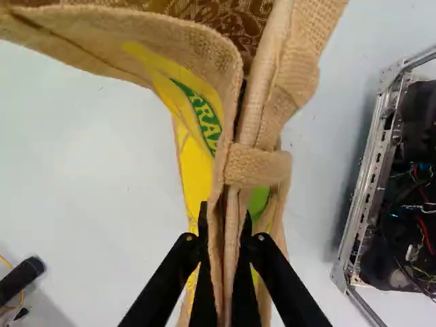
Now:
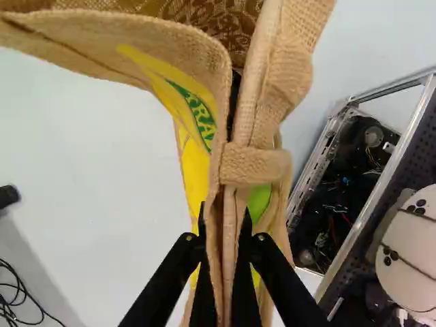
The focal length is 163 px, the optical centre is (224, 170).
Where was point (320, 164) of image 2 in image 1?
[384, 154]
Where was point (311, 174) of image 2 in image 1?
[376, 169]
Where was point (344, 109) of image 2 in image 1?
[396, 78]
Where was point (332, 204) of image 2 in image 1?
[417, 202]
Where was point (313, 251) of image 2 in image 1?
[406, 269]
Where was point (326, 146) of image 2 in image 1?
[386, 130]
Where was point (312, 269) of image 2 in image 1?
[407, 290]
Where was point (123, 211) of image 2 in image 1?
[155, 260]
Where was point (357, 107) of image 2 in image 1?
[413, 73]
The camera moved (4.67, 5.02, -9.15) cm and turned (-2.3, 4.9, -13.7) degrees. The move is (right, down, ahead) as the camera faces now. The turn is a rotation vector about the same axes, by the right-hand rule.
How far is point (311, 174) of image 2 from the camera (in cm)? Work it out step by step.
In image 1: (376, 169)
Lens distortion: small
With the camera's turn undone = (376, 169) rotated by (2.3, -4.9, 13.7) degrees = (349, 195)
Disparity in x = 349 - 311 = 38 px
Pixels from centre = 349 - 224 = 125 px
Depth = (focal length * move right - pixels from centre * move ahead) / disparity = (163 * 4.67 - 125 * (-9.15)) / 38 = (761.21 - (-1143.75)) / 38 = 1904.96 / 38 = 50.1 cm
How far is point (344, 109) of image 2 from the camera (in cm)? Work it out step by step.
In image 1: (396, 78)
Lens distortion: too large to triangulate
Estimated depth ~ 46.9 cm
